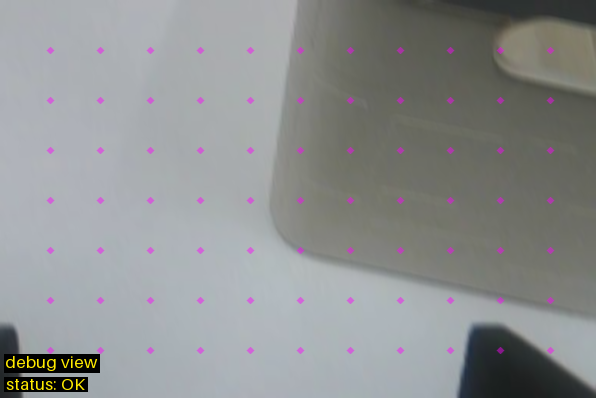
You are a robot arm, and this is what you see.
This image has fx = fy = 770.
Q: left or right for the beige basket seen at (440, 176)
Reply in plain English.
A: To center on the beige basket seen at (440, 176), the arm must translate right.
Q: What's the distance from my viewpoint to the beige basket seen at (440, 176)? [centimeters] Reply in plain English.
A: The camera's distance to the beige basket seen at (440, 176) comes out to 36.1cm.
